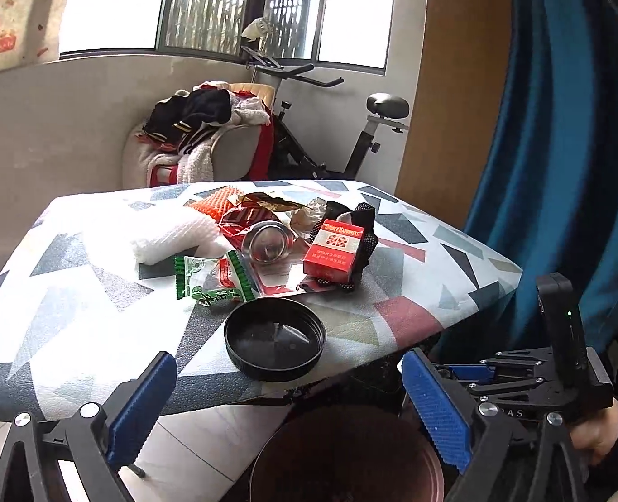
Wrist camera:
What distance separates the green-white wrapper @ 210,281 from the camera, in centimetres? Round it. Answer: ~29 cm
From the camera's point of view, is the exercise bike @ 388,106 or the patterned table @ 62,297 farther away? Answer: the exercise bike
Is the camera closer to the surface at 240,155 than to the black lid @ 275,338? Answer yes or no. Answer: no
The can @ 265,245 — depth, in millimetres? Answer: ~323 mm
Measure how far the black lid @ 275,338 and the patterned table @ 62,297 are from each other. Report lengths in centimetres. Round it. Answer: ~27 cm
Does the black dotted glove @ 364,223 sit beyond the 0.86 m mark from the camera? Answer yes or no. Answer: no
